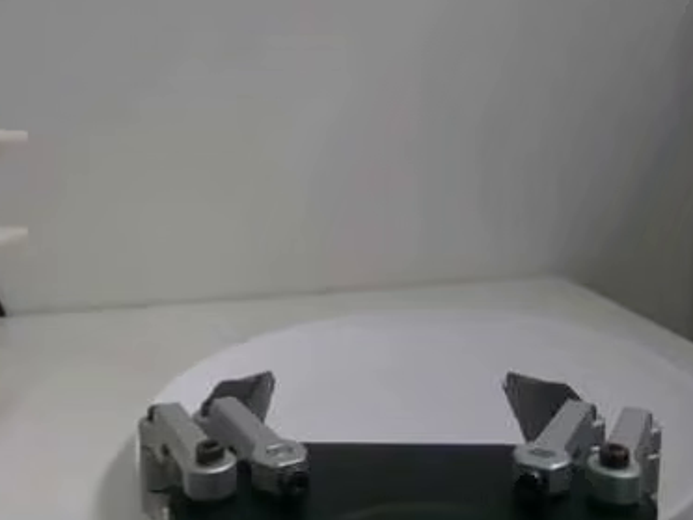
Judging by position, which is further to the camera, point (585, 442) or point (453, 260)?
point (453, 260)

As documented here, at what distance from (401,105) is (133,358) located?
384 mm

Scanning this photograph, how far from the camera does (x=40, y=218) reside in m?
0.670

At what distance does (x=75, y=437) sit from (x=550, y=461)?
13.31 inches

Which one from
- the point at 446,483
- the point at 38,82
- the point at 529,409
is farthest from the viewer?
the point at 38,82

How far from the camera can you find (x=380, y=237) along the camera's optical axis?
2.320 feet

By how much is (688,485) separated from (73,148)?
0.633 metres

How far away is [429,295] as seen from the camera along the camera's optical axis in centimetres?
68.7

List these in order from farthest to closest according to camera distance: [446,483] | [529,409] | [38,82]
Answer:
[38,82], [529,409], [446,483]

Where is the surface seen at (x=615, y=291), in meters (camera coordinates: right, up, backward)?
(0.337, -0.039, -0.753)

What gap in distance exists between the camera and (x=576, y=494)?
0.480 ft

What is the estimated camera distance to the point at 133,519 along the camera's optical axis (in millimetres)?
304

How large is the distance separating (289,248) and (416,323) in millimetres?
251

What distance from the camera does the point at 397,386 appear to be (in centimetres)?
43.0

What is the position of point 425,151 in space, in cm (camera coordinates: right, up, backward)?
(9.1, 12.3, -69.0)

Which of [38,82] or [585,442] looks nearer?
[585,442]

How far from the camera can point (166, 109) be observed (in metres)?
0.658

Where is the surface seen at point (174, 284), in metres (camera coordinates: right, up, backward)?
(-0.194, -0.027, -0.696)

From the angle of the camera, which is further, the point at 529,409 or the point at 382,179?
the point at 382,179

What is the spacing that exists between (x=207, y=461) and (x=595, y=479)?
9.4 cm

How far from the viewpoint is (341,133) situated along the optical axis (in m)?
0.677

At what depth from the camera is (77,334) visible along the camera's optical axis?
0.606 meters

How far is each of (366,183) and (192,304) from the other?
23.8 centimetres
